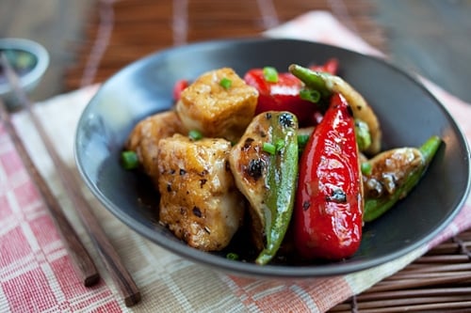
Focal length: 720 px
1. Could you tell me the width of the stuffed red chili pepper at x=330, y=189? (in centimetres) Roughly is fine.
My estimate is 3 cm.
2. Please, the length of the stuffed red chili pepper at x=330, y=189? (in centimetres) Roughly is fine.
7 cm, roughly.
3. Let me know whether the golden fried tofu at x=199, y=192 exceeds 5.4 cm in width. Yes or no?
no
4. The golden fried tofu at x=199, y=192 — real length? (in centimetres) Roughly is fine.
Roughly 5 cm.
5. What would you say the width of the stuffed green chili pepper at x=268, y=177 is? (in centimetres) Roughly is fine.
Maybe 3 cm.
6. distance camera the stuffed green chili pepper at x=268, y=177
(in centimetres) Roughly is fine.
Approximately 31 cm.
7. Guess the length of the green chili pepper at x=280, y=183. (in centimetres) Roughly is fine.
It's 7 cm long.
